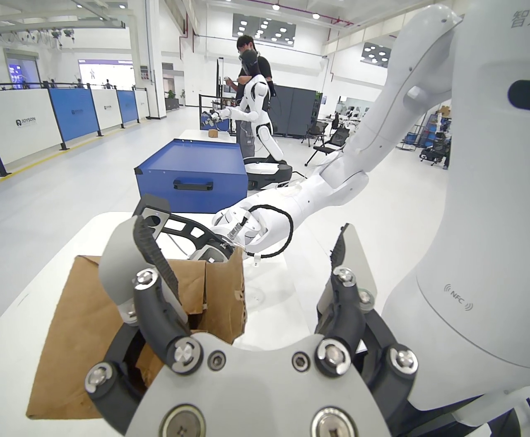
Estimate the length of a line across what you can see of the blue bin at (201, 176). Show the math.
True size ~ 40.2 cm
Edges: (135, 175), (247, 177)
Apparent size = sqrt((247 - 135)**2 + (177 - 175)**2) = 112 px
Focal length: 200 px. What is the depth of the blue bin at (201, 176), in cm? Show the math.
Distance = focal length * true size / apparent size = 200 * 40.2 / 112 = 71.8 cm
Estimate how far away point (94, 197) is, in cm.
206.5
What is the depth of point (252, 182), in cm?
259.3
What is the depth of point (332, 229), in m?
2.05
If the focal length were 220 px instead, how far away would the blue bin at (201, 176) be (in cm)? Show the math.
Distance = focal length * true size / apparent size = 220 * 40.2 / 112 = 79.0 cm
